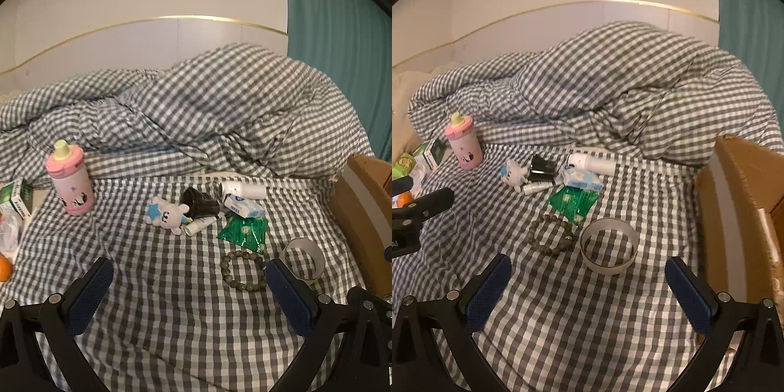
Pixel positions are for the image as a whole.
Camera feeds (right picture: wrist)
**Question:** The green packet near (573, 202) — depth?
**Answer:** The camera is 0.315 m from the green packet near (573, 202).

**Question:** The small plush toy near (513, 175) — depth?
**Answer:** The camera is 0.351 m from the small plush toy near (513, 175).

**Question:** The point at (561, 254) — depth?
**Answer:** The camera is 0.267 m from the point at (561, 254).

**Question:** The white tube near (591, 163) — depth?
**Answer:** The camera is 0.371 m from the white tube near (591, 163).

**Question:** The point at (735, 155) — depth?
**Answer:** The camera is 0.230 m from the point at (735, 155).

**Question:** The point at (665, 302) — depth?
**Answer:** The camera is 0.206 m from the point at (665, 302).

